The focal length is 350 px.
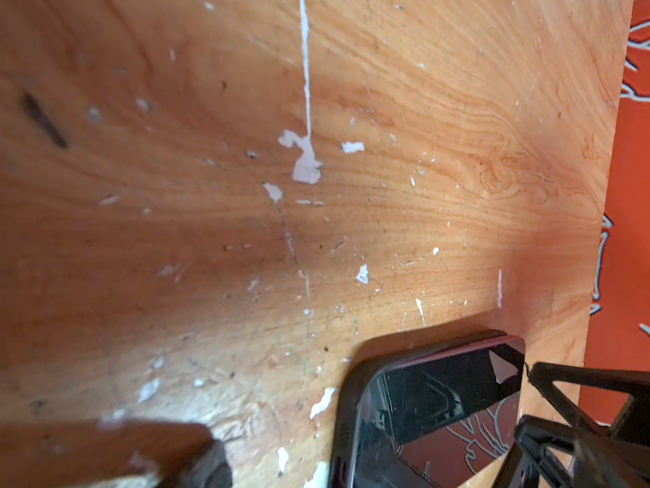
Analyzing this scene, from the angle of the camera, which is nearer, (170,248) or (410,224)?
(170,248)

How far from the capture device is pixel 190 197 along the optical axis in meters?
0.092

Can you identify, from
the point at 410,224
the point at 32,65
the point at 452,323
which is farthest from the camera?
the point at 452,323

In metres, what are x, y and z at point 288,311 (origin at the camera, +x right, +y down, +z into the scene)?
(-0.010, 0.020, 0.113)

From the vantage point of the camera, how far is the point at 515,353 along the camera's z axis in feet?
0.694

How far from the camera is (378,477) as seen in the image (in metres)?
0.135

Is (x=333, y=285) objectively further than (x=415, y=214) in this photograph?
No

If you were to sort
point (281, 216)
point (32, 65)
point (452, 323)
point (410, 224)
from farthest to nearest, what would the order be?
1. point (452, 323)
2. point (410, 224)
3. point (281, 216)
4. point (32, 65)

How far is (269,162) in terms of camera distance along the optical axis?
10.4 centimetres

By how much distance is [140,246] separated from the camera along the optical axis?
87 millimetres

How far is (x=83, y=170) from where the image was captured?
0.079 m

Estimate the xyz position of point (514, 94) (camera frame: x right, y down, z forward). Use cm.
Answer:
(12.0, -8.8, 20.6)

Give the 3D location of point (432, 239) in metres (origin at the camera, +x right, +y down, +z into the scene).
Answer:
(0.052, -0.002, 0.161)

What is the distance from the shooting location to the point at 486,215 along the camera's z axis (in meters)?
0.197

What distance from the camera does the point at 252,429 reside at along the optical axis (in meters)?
0.109

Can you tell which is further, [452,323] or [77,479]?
[452,323]

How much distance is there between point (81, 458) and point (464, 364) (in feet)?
0.496

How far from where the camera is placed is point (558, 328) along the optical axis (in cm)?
34.4

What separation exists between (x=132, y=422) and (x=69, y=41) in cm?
7.4

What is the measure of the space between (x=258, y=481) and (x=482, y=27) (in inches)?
8.18

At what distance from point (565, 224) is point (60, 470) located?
14.99 inches

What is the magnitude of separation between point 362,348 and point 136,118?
98mm
